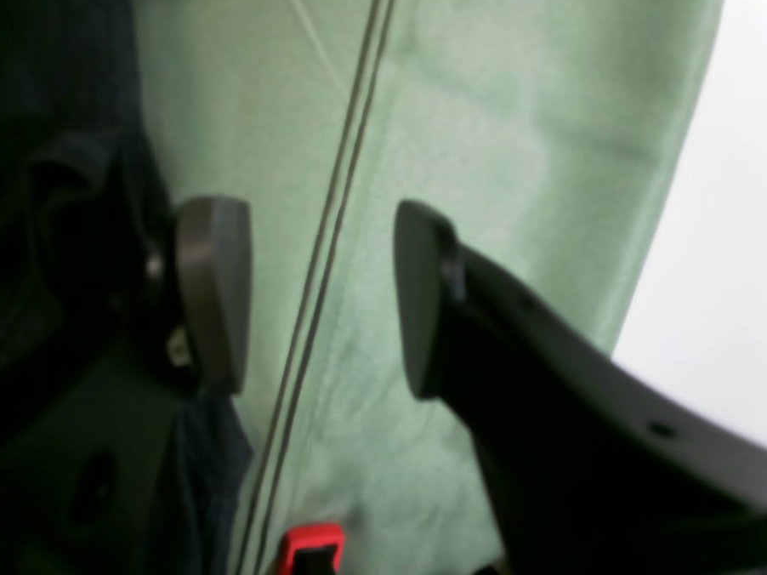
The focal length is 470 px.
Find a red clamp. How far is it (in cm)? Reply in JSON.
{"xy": [317, 537], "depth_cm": 21.8}
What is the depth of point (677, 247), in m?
0.28
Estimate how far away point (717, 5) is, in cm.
23.1
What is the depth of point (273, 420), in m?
0.20
